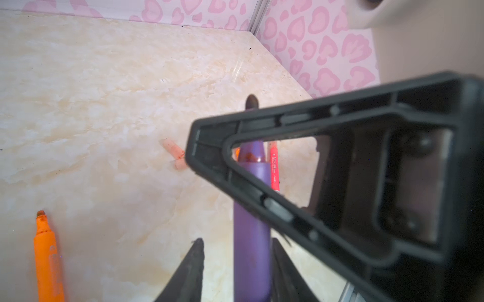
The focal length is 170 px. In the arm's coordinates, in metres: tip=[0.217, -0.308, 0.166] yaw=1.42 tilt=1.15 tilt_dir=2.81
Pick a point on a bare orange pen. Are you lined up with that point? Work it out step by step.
Bare orange pen: pixel (48, 259)
Going straight down, the gripper lands at: (186, 271)
Error right in the image ≈ -0.136 m
Error up in the image ≈ 0.006 m
Image right, in the arm's axes = (cos(yaw), sin(yaw)) = (cos(1.42), sin(1.42)) = (0.150, 0.989)
Image up, in the arm's axes = (-sin(yaw), cos(yaw)) = (-0.989, 0.150)
Move = error right × image right + error up × image up = -0.136 × (0.150, 0.989) + 0.006 × (-0.989, 0.150) = (-0.026, -0.134) m
New position = tip + move = (0.217, -0.308) + (-0.026, -0.134) = (0.191, -0.442) m
Distance to move = √((-0.026)² + (-0.134)²) = 0.136 m
Lined up (within 0.02 m)? 0.136 ≥ 0.02, so no
